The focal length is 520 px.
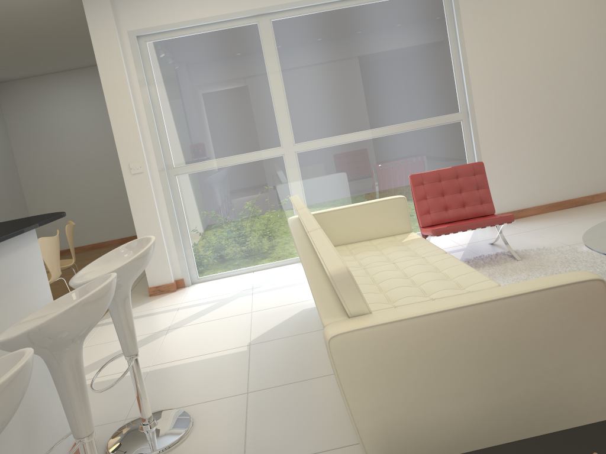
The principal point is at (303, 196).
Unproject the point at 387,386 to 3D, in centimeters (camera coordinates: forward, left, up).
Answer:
(174, -28, -63)

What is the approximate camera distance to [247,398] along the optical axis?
294 centimetres

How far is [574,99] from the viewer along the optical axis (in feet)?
18.8

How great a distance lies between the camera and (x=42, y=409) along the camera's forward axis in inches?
92.9

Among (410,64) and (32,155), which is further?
(32,155)

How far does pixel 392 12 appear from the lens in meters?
5.53

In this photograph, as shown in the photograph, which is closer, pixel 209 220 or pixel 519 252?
pixel 519 252

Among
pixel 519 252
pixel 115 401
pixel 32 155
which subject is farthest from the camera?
pixel 32 155

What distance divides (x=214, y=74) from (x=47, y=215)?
299 cm

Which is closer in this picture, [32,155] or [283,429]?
[283,429]

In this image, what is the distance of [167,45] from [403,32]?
248 centimetres

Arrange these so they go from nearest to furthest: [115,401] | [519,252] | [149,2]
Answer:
[115,401] < [519,252] < [149,2]

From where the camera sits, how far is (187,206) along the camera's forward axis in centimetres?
558

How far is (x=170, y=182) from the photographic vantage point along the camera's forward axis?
553cm

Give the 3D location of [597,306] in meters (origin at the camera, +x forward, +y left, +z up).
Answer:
(1.77, -0.99, -0.37)

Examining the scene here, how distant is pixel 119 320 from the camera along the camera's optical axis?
8.51ft

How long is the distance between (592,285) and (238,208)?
4.21m

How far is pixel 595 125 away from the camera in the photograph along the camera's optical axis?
578cm

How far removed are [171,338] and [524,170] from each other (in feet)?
13.4

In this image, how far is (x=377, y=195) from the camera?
5.73m

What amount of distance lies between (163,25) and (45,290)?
11.4ft

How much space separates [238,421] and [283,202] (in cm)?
316

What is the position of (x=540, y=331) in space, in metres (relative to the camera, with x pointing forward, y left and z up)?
(1.76, -0.80, -0.46)
